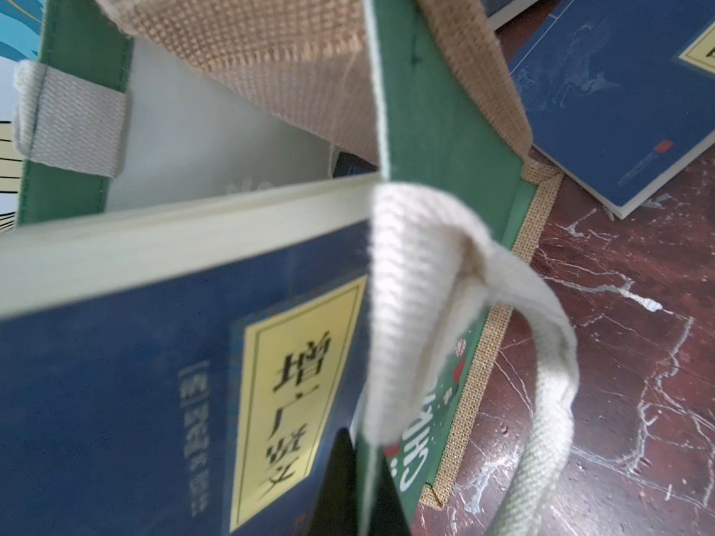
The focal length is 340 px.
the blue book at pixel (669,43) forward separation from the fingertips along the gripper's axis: 0.168 metres
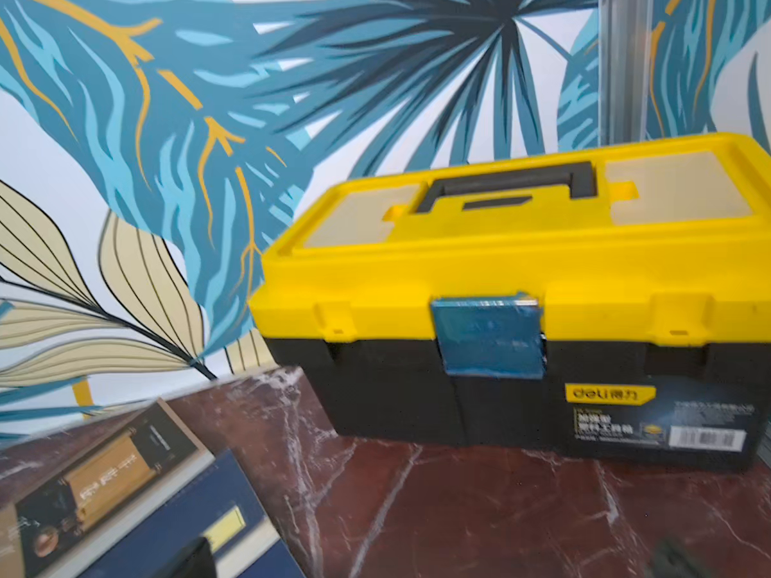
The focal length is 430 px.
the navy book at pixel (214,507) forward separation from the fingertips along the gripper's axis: 0.186 metres
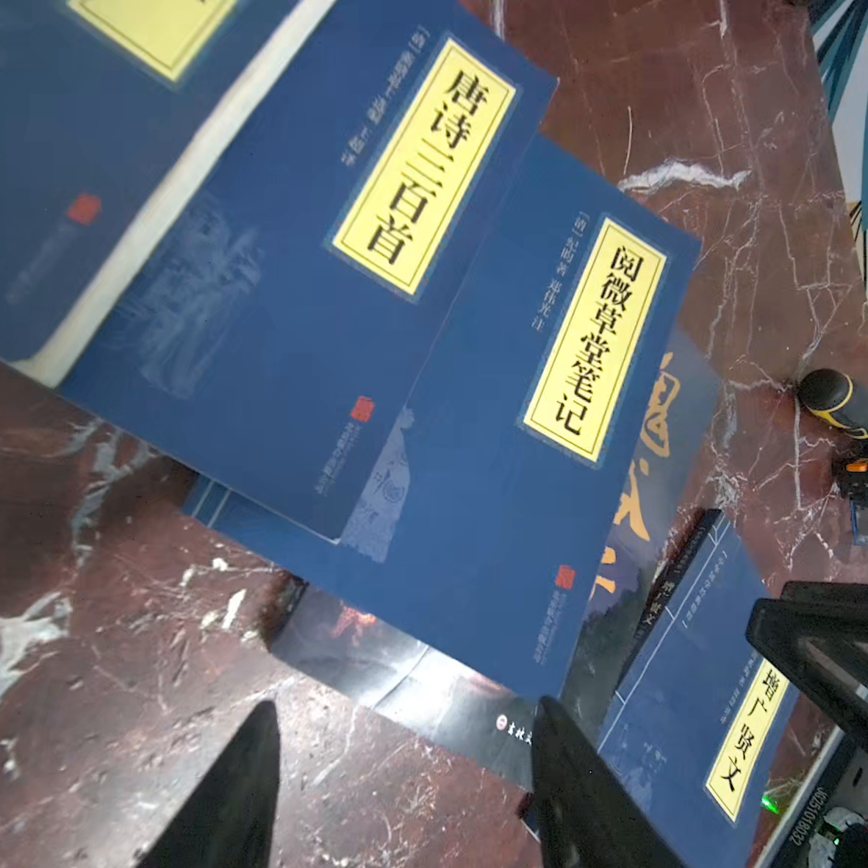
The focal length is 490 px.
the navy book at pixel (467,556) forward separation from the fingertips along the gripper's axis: 0.068 metres
